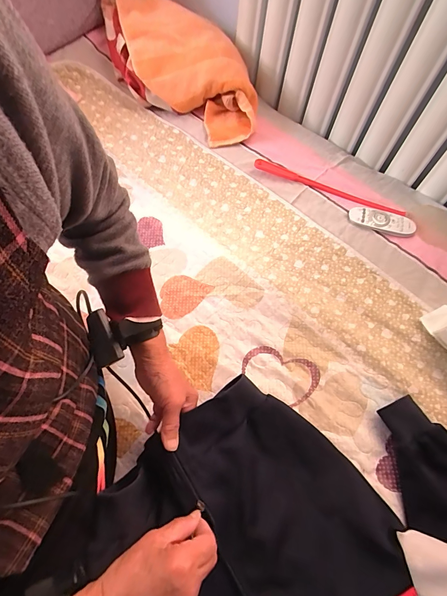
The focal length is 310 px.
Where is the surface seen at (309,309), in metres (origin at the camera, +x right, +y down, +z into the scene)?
(0.158, 0.021, 0.568)

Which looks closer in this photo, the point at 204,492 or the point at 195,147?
the point at 204,492

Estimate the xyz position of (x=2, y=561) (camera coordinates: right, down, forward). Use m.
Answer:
(-0.201, 0.240, 0.284)

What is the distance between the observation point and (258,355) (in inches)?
21.35

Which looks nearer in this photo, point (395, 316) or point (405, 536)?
point (405, 536)

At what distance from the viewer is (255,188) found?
2.242 feet

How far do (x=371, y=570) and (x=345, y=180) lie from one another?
0.681 m

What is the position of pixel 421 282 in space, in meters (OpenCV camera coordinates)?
(0.383, -0.030, 0.603)

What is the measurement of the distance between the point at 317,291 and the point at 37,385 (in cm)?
48.2

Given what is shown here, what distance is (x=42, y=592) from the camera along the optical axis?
278 mm

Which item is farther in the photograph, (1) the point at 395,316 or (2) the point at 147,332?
(1) the point at 395,316

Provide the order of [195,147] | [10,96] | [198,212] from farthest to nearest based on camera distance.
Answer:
[195,147], [198,212], [10,96]

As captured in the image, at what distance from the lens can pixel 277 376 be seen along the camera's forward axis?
528 millimetres

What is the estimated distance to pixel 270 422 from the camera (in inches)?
17.93

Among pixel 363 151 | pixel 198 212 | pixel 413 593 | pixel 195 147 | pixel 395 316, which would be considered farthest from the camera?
pixel 363 151

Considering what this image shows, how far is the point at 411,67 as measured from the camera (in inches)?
26.23

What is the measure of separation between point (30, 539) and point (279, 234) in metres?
0.578

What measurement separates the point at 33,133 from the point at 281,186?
0.593 metres

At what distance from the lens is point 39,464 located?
290 millimetres

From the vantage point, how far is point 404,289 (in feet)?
1.946

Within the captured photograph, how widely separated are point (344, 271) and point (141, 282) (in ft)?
1.323

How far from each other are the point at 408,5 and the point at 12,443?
92.9 centimetres

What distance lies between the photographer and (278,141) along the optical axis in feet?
2.452
